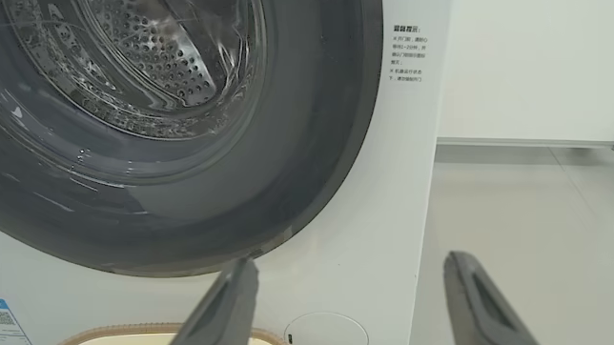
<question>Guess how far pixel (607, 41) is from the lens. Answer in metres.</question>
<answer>I'd estimate 0.991 metres.</answer>
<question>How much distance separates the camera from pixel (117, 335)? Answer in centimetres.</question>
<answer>Around 55.0 centimetres.</answer>
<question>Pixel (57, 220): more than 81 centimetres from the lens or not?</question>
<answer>no</answer>
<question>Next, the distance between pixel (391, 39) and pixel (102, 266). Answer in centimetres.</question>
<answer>Roughly 36.8 centimetres.</answer>
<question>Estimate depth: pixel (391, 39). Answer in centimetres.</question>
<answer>Pixel (391, 39) sits about 39.1 centimetres away.</answer>
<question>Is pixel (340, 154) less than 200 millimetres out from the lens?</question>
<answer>no</answer>
